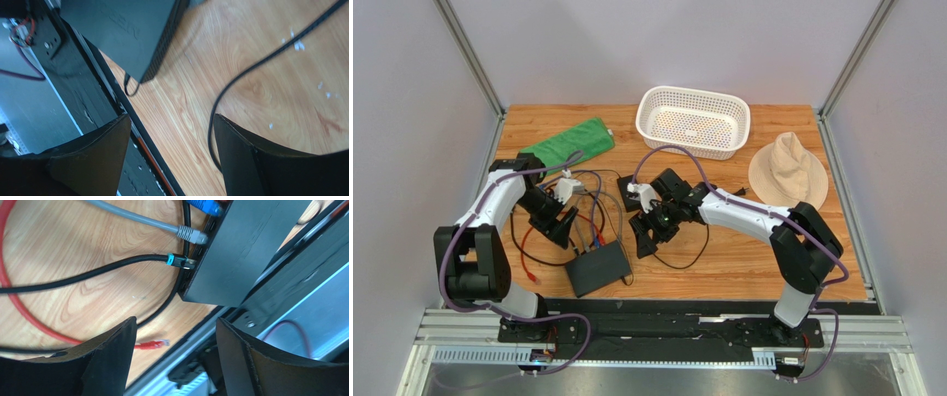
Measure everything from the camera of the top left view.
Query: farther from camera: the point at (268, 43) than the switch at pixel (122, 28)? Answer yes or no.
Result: No.
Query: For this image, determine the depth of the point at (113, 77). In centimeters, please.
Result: The depth is 26.8 centimeters.
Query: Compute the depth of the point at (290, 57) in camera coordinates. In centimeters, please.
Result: That's 14.9 centimeters.
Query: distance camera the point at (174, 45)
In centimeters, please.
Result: Maybe 19.8 centimeters.
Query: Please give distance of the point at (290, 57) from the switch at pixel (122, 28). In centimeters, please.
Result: It's about 16.2 centimeters.
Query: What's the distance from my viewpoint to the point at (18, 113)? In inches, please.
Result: The camera is 19.3 inches from the point at (18, 113).
